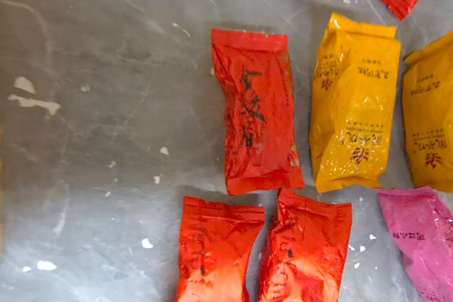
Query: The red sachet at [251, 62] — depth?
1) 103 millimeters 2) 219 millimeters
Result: 2
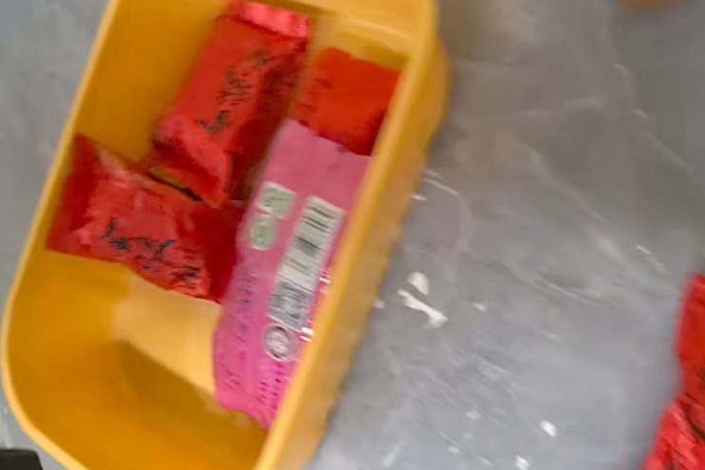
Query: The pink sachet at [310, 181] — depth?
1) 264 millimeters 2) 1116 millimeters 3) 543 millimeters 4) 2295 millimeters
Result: 1
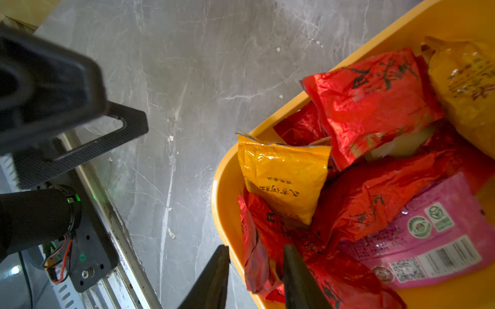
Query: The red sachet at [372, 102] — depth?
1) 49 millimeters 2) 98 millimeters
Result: 2
